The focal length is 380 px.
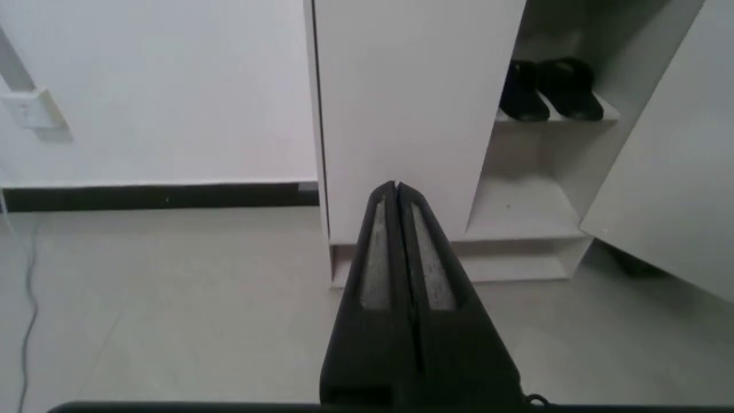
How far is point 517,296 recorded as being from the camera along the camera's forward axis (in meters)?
0.79

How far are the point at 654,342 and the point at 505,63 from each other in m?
0.63

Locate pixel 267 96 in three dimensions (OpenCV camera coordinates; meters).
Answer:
(-0.199, -0.229, 0.764)

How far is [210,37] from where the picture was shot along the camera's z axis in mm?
684

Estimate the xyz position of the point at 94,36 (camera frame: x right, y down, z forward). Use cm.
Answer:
(-48.5, -31.0, 67.1)

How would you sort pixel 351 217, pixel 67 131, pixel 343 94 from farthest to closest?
pixel 67 131, pixel 351 217, pixel 343 94

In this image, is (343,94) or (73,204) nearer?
(343,94)

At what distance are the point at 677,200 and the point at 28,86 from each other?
3.792 feet

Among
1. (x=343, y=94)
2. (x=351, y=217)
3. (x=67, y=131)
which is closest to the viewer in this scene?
(x=343, y=94)

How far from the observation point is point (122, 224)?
2.915 feet

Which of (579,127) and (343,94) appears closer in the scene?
(343,94)

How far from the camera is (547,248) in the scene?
841 millimetres

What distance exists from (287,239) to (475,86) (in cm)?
54.6

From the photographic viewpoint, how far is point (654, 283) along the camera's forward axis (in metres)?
0.82

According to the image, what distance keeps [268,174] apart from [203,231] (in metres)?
0.20

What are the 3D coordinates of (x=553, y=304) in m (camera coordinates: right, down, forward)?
(0.387, 0.196, 0.776)

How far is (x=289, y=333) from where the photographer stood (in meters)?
0.71

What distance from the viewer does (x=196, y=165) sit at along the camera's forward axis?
852 mm

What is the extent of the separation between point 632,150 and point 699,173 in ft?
0.30

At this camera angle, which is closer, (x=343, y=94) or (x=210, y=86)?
(x=343, y=94)

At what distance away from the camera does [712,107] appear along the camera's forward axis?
504 mm

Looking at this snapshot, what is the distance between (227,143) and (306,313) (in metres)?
0.40

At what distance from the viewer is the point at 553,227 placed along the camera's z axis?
2.400 feet
